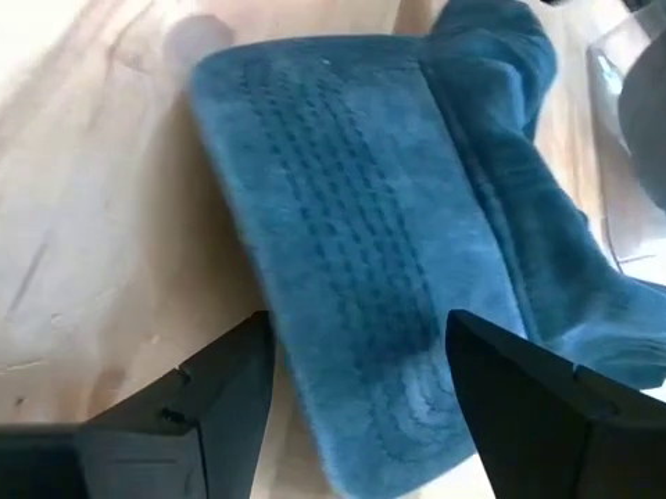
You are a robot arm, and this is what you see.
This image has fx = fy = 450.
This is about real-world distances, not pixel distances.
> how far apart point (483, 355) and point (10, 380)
The distance from point (483, 355) to point (10, 380) is 3.8in.
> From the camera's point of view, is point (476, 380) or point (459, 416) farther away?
Comparing point (459, 416) with point (476, 380), the object at greater depth is point (459, 416).
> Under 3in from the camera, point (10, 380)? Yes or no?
No
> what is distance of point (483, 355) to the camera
The distance from the camera to point (483, 355) is 3.4in.
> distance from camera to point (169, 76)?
The camera's distance to point (169, 76) comes out to 5.3in.
